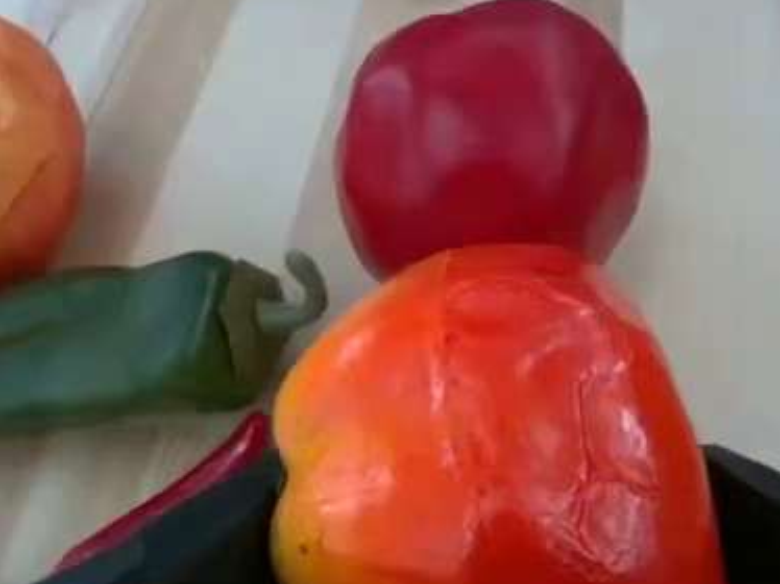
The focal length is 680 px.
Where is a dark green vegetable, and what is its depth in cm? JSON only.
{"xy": [99, 345], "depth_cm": 13.7}
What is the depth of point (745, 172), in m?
0.175
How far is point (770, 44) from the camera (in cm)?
19.5
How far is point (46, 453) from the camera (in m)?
0.161
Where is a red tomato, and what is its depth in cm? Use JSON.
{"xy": [493, 144], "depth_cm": 12.1}
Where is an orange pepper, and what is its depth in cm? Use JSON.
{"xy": [497, 557], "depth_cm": 6.8}
